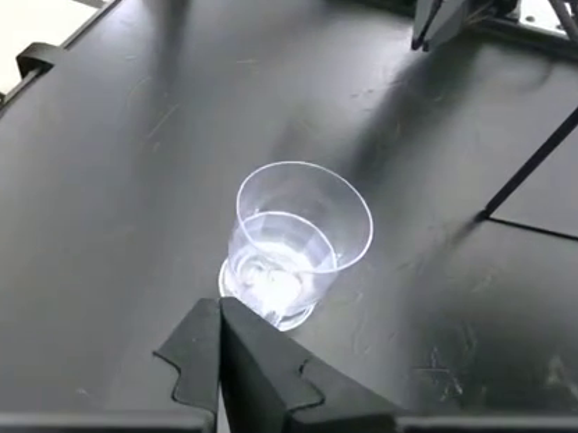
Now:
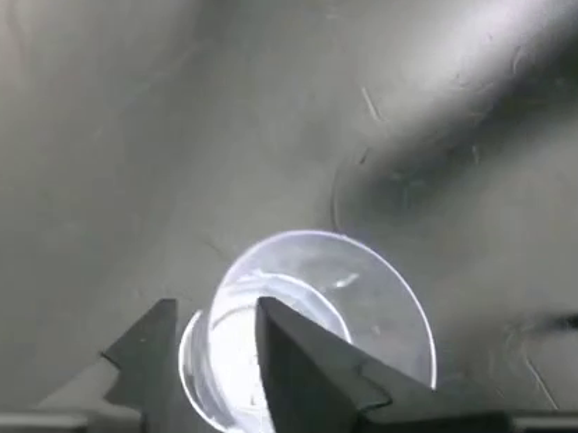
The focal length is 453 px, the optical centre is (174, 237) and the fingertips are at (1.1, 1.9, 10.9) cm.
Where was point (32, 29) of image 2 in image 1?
[61, 121]
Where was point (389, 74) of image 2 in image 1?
[308, 99]
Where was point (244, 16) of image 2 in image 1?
[202, 85]
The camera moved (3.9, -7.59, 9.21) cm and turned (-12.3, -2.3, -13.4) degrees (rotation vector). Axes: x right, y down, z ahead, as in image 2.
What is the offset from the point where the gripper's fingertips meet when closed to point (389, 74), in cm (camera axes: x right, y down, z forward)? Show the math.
Same point in image 1: (308, 99)
Lens distortion: small
Corrected for the turn = (308, 99) rotated by (12.3, 2.3, 13.4) degrees = (384, 24)
Shift in y = 24 - 74 = -50 px
Pixels from centre = 24 - 237 = -213 px
Depth = (focal length * move down - pixels from centre * move ahead) / shift = (453 * (-7.59) - (-213) * 9.21) / (-50) = (-3438.27 - (-1961.73)) / (-50) = -1476.54 / (-50) = 29.5 cm
Right of the camera: about 14.2 cm
Down from the camera: about -10.8 cm
From the fingertips = (right, down, depth) - fingertips = (14.2, -10.8, 29.5) - (1.1, 1.9, 10.9) = (13.1, -12.7, 18.6) cm
Between the fingers? no
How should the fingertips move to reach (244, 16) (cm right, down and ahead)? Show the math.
Same point in image 1: (202, 85)
Lens distortion: small
Corrected for the turn = (202, 85) rotated by (12.3, 2.3, 13.4) degrees = (274, -19)
Shift in y = -19 - 16 = -35 px
Pixels from centre = -19 - 237 = -256 px
Depth = (focal length * move down - pixels from centre * move ahead) / shift = (453 * (-7.59) - (-256) * 9.21) / (-35) = (-3438.27 - (-2357.76)) / (-35) = -1080.51 / (-35) = 30.9 cm
Right of the camera: about 4.8 cm
Down from the camera: about -15.3 cm
From the fingertips = (right, down, depth) - fingertips = (4.8, -15.3, 30.9) - (1.1, 1.9, 10.9) = (3.7, -17.2, 20.0) cm
Between the fingers? no
